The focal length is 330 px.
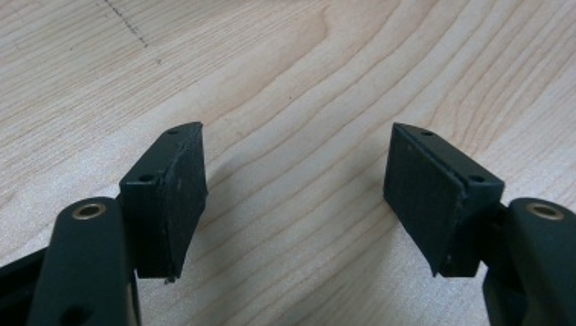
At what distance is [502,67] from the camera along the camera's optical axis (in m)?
0.14

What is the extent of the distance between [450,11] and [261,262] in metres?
0.14

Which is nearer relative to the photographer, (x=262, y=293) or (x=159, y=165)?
(x=159, y=165)

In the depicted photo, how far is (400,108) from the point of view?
0.407 feet

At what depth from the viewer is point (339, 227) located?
104 mm

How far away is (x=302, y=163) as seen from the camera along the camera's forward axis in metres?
0.11

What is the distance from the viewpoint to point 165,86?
12.3cm

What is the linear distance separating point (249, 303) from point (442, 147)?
66mm

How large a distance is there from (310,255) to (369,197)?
27mm

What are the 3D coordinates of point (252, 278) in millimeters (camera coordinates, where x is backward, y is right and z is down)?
(-96, -11, 33)

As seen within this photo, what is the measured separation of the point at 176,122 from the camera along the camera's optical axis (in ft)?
0.38

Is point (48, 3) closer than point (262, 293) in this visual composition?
No

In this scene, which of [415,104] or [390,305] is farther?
[415,104]

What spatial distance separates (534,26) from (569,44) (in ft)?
0.05

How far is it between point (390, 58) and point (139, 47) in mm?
102

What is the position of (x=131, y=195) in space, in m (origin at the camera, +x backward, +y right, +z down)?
(-0.065, -0.031, 0.007)

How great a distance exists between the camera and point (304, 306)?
94 millimetres

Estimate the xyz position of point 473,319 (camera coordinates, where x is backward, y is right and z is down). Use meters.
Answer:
(-0.094, 0.051, 0.044)

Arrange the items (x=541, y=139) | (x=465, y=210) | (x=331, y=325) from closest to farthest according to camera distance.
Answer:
(x=465, y=210), (x=331, y=325), (x=541, y=139)

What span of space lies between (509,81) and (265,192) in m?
0.11

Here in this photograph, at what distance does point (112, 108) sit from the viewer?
0.12 meters

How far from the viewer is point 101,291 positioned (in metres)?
0.05

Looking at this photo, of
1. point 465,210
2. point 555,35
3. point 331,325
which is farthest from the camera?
point 555,35
